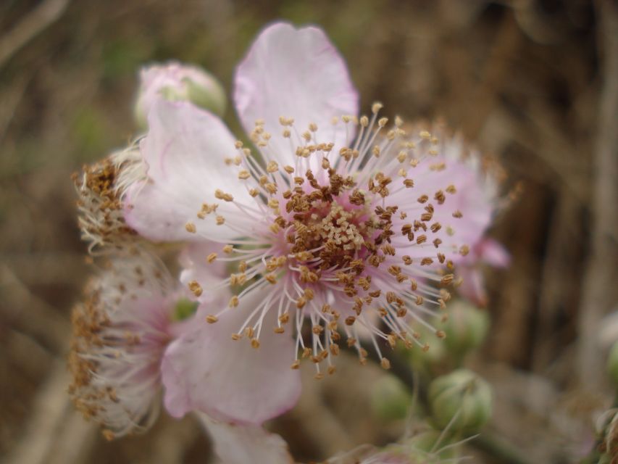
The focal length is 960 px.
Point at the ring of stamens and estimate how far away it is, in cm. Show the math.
Pixel: (338, 238)
Opposite edges: (216, 191), (449, 293)
Apparent size = √((449 − 216)² + (293 − 191)²) = 254 px
Actual size ≈ 1.6 cm
Distance = focal length × actual size ÷ apparent size = 960 × 1.6 ÷ 254 = 6.0 cm
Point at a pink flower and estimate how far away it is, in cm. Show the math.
Pixel: (297, 226)
Opposite edges: (233, 417), (340, 58)
Apparent size = √((340 − 233)² + (417 − 58)²) = 375 px
Actual size ≈ 2.4 cm
Distance = focal length × actual size ÷ apparent size = 960 × 2.4 ÷ 375 = 6.1 cm
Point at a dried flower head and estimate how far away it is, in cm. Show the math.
Pixel: (122, 344)
Opposite edges: (108, 437), (138, 254)
Apparent size = √((138 − 108)² + (437 − 254)²) = 185 px
Actual size ≈ 1.2 cm
Distance = focal length × actual size ÷ apparent size = 960 × 1.2 ÷ 185 = 6.2 cm
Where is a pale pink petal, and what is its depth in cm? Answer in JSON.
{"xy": [295, 86], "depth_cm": 6.5}
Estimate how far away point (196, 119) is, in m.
0.06
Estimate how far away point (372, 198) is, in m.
0.06
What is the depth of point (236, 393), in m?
0.06
